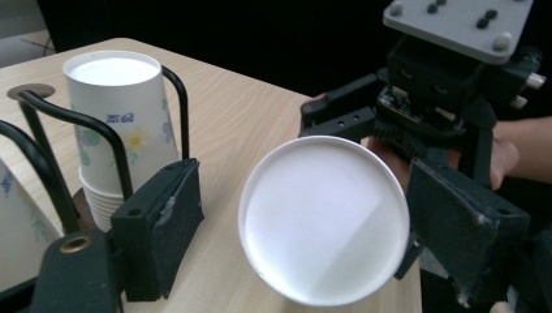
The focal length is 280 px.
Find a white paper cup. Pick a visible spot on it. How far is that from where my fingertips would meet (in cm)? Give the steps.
Where the fingertips would meet: at (300, 175), depth ≈ 11.4 cm
White paper cup: at (324, 223), depth ≈ 9.4 cm
Forward = object depth - fingertip depth = 9.4 - 11.4 = -2.0 cm
Right of the fingertips ≈ 0.7 cm
Down from the fingertips ≈ 1.5 cm
Straight-line distance = sqrt(forward^2 + right^2 + down^2) = sqrt((-2.0)^2 + 0.7^2 + 1.5^2) = 2.6 cm
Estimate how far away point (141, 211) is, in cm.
6.7
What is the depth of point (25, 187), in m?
0.261
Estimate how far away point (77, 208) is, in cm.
24.0
